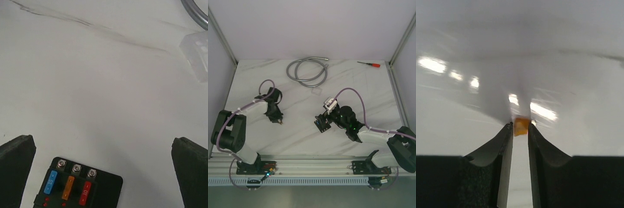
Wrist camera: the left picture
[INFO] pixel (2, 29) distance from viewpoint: 30.7 cm
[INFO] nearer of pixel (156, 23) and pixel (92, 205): Pixel (92, 205)
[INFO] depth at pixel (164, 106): 27.5 cm
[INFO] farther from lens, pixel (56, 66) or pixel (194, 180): Pixel (56, 66)
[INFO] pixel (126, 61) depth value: 29.9 cm
